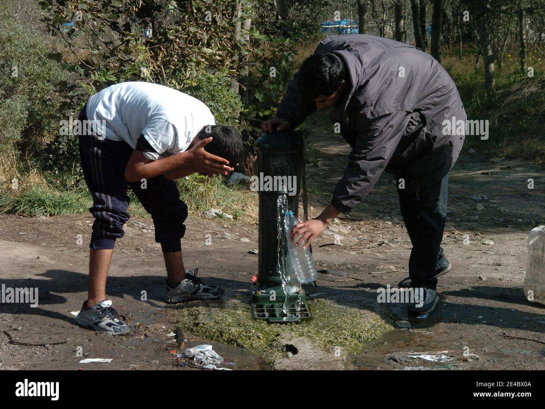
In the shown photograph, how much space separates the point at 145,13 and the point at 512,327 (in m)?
5.83

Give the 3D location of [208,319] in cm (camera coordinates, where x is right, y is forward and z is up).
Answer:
(-41, 376, -74)

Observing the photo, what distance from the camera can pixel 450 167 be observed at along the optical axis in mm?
3975

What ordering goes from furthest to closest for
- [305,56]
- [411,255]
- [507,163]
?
1. [305,56]
2. [507,163]
3. [411,255]

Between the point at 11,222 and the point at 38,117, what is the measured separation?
269 cm

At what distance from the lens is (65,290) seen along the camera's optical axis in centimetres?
430

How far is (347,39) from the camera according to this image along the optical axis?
356 cm

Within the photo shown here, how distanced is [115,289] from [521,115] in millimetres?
9696

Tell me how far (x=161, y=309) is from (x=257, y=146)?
1.30 m

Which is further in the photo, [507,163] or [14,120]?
[507,163]

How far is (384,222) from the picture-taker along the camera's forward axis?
303 inches

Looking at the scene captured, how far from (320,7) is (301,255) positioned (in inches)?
814

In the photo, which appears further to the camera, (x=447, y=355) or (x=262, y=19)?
(x=262, y=19)

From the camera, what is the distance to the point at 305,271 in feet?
14.3

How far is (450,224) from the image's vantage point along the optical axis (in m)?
7.48

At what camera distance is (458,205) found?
27.4 ft

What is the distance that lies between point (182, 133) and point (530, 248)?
2.65 metres

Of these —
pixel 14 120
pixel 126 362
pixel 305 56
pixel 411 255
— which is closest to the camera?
pixel 126 362

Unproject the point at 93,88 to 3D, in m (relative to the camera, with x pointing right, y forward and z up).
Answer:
(-2.08, 6.82, 1.34)

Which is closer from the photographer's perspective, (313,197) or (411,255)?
(411,255)

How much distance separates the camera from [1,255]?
16.7ft

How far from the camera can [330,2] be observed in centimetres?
2692

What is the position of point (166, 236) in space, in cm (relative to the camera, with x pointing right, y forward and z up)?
(-72, 400, -22)
